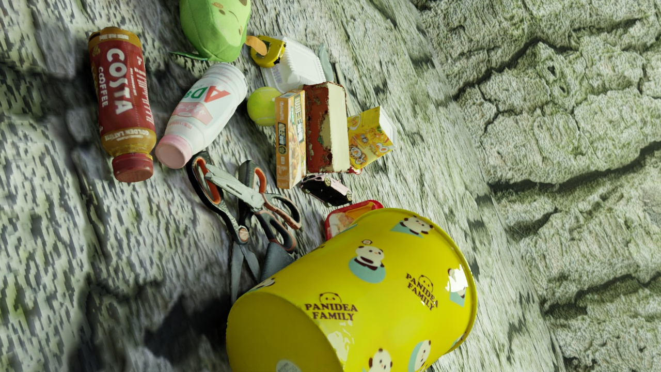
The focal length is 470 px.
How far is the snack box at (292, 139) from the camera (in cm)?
78.8
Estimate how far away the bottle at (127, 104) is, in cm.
53.3
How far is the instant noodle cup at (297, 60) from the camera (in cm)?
94.9
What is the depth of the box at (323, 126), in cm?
89.1
